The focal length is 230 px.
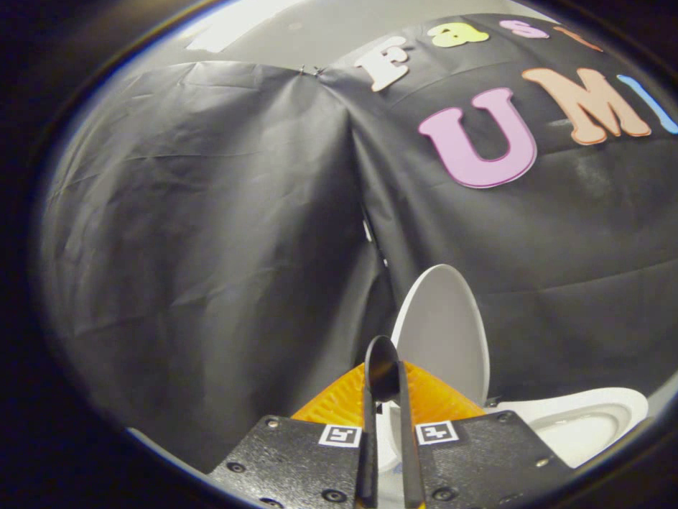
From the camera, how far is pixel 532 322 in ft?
1.286

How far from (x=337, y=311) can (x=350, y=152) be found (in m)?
0.584

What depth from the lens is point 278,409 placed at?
373 mm

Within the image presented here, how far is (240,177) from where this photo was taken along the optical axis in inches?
22.38

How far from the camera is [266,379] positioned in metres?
0.396

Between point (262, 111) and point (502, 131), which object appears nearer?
point (502, 131)

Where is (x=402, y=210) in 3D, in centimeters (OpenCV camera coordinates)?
(17.8, -14.6, 63.4)

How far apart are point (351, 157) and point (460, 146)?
368mm

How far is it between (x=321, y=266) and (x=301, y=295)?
0.330ft

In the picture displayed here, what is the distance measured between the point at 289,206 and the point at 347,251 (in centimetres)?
21.0

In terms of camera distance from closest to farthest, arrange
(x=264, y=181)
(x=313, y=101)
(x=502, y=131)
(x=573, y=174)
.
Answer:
(x=573, y=174) < (x=502, y=131) < (x=264, y=181) < (x=313, y=101)

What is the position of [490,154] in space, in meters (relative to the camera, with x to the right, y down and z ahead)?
(0.352, -0.291, 0.427)

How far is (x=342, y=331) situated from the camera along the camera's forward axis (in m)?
0.523

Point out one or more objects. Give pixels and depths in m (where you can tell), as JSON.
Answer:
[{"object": "toilet bowl", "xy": [582, 423]}, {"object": "toilet lid", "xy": [444, 333]}, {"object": "black cloth wall", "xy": [212, 232], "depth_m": 0.487}]

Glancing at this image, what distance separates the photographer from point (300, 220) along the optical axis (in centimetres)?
57.8

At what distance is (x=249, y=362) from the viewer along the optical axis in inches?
15.73

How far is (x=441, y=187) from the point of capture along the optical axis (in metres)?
0.541

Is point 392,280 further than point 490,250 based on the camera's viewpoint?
Yes
